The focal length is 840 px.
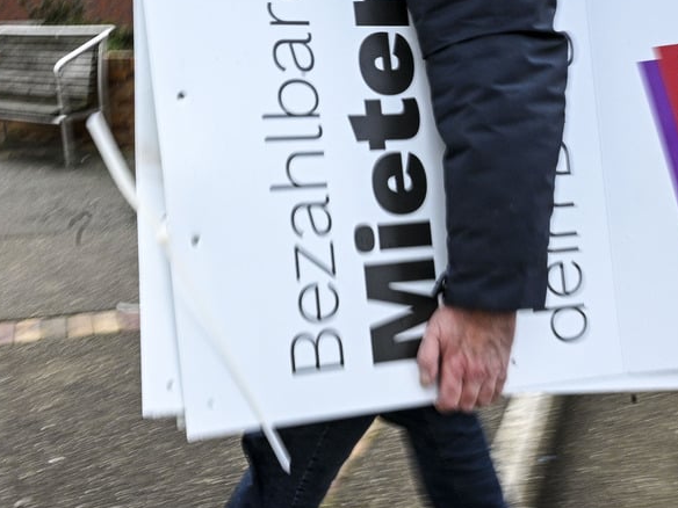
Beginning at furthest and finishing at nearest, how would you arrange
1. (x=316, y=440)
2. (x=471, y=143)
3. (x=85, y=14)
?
(x=85, y=14) → (x=316, y=440) → (x=471, y=143)

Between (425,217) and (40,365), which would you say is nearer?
(425,217)

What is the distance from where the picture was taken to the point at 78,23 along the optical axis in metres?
11.4

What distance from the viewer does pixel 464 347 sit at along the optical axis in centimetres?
137

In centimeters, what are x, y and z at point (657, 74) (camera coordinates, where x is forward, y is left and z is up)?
(148, -56, 31)

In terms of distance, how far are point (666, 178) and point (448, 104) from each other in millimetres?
460

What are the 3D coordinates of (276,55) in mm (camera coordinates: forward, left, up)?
(1398, 100, 323)

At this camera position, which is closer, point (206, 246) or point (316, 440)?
point (206, 246)

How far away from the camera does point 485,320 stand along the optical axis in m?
1.35

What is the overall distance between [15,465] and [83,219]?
310 centimetres

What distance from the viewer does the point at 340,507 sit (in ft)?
8.14

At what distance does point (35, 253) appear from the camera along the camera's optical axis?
5.05 meters

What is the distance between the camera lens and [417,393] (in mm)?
1415

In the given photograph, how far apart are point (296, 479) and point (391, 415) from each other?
228 millimetres

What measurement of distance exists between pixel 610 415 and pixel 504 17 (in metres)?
2.00

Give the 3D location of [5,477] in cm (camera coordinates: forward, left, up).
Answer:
(271, 107, -72)

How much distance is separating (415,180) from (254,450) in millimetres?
639

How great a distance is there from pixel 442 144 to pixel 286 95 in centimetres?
27

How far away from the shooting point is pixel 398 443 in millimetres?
2827

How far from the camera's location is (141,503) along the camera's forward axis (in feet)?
8.34

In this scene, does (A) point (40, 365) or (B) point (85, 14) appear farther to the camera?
(B) point (85, 14)

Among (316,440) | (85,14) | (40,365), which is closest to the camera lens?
(316,440)

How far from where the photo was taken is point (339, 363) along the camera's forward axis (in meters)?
1.39
